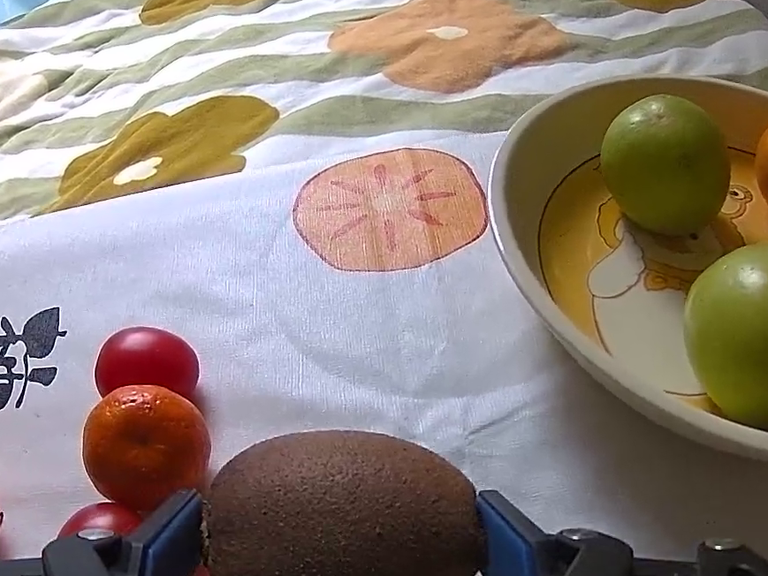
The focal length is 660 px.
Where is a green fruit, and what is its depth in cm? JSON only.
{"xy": [665, 159], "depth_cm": 20.8}
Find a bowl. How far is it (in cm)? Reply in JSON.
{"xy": [605, 283], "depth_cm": 22.4}
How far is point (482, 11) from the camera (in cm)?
77.6
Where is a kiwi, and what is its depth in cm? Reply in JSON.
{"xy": [330, 530], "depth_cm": 11.7}
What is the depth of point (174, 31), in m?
0.896
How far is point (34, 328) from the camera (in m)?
0.264
